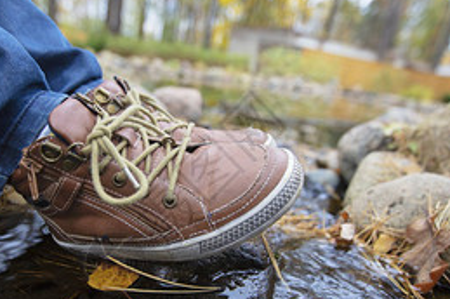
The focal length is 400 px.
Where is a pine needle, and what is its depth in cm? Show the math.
Location: (160, 279)
Edge pixels: (106, 258), (219, 289)
Apparent size = sqrt((219 - 106)**2 + (289 - 258)**2) = 117 px
Physical size ~ 8.6 cm
Distance = focal length * physical size / apparent size = 400 * 8.6 / 117 = 29.4 cm
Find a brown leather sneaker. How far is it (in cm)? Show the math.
Location: (150, 179)
Edge pixels: (21, 166), (296, 197)
Apparent size = sqrt((296 - 21)**2 + (197 - 166)**2) = 277 px
Physical size ~ 20.3 cm
Distance = focal length * physical size / apparent size = 400 * 20.3 / 277 = 29.3 cm
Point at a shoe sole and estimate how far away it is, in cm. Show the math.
Location: (214, 237)
Edge pixels: (75, 252), (301, 188)
Apparent size = sqrt((301 - 75)**2 + (252 - 188)**2) = 235 px
Physical size ~ 17.1 cm
Distance = focal length * physical size / apparent size = 400 * 17.1 / 235 = 29.1 cm
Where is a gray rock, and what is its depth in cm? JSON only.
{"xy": [402, 200], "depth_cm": 39.7}
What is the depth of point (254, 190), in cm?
28.9
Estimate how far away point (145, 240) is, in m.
0.297
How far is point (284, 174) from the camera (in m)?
0.294
